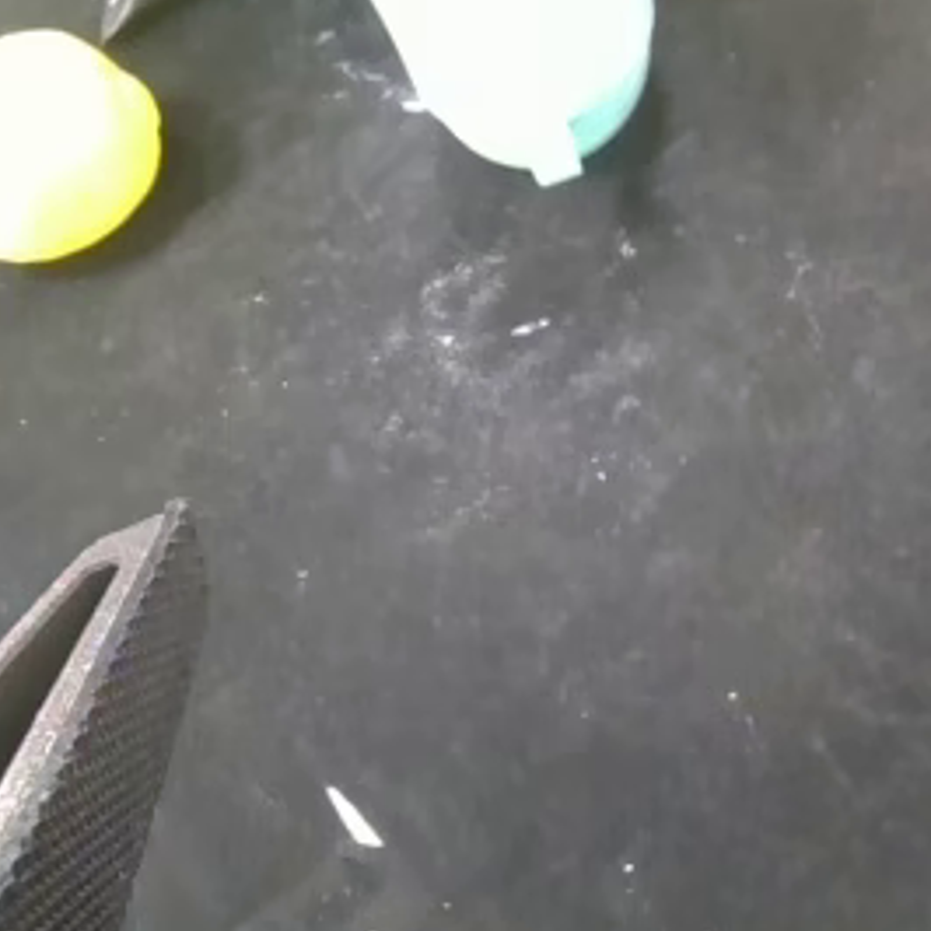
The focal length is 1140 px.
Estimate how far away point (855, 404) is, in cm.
29.9
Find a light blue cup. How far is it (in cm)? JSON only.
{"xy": [519, 40], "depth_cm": 30.3}
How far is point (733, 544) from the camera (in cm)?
29.7
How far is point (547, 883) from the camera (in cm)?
28.1
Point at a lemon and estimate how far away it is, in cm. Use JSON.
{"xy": [36, 145], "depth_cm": 36.2}
